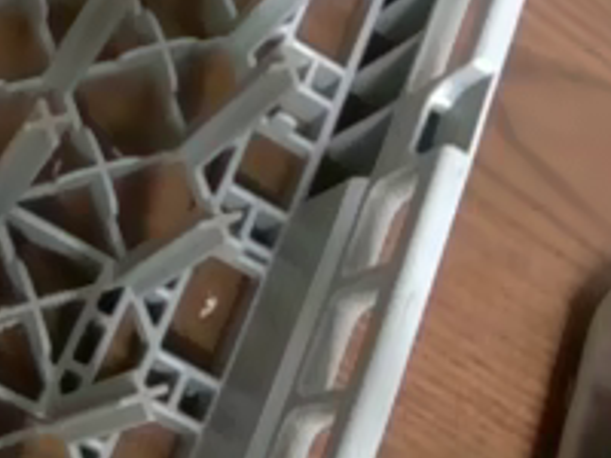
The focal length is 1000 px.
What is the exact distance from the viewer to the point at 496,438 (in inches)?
15.81

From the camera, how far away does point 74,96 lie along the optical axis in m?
0.345

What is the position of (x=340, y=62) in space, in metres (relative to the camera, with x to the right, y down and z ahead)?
(0.012, -0.066, 0.403)

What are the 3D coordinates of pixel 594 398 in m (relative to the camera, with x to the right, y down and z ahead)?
(0.108, 0.066, 0.422)

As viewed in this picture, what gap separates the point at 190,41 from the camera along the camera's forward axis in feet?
1.198

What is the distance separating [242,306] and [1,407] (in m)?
0.093

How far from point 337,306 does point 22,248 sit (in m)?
0.104

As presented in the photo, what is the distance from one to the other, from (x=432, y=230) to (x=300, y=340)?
0.183ft

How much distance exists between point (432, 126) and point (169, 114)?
96 millimetres

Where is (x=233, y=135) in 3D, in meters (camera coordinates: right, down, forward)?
(-0.025, -0.032, 0.341)

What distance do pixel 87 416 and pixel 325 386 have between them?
77 millimetres

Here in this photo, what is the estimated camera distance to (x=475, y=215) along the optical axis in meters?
0.425

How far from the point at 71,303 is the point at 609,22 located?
29.4 cm

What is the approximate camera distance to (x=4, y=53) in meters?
0.340

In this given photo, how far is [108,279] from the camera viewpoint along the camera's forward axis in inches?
12.83

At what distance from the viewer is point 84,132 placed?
33.6 cm

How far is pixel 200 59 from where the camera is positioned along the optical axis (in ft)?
1.232

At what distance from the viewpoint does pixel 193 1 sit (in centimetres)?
38.3
